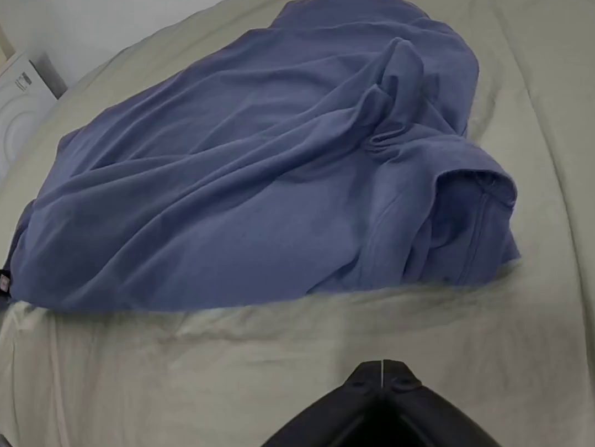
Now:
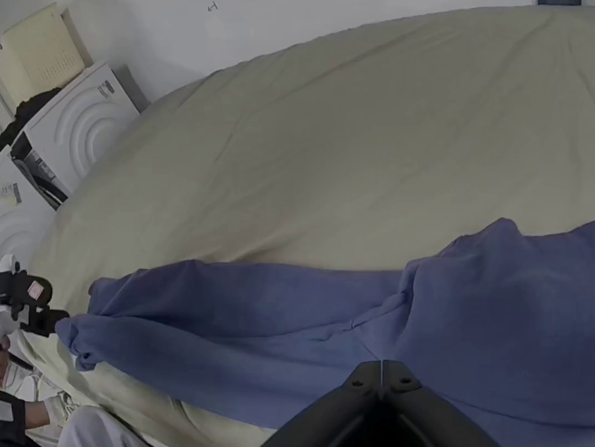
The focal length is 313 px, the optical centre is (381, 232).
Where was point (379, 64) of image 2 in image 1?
[251, 24]
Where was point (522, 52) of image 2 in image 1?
out of view
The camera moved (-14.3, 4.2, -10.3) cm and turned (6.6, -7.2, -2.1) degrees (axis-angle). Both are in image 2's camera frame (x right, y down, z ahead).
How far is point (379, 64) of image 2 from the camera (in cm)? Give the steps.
In image 1: (251, 24)
Lens distortion: too large to triangulate
Depth by eye ≈ 58.1 cm
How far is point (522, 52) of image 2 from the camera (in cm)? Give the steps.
In image 1: out of view, so can't triangulate
Depth by eye ≈ 48.9 cm
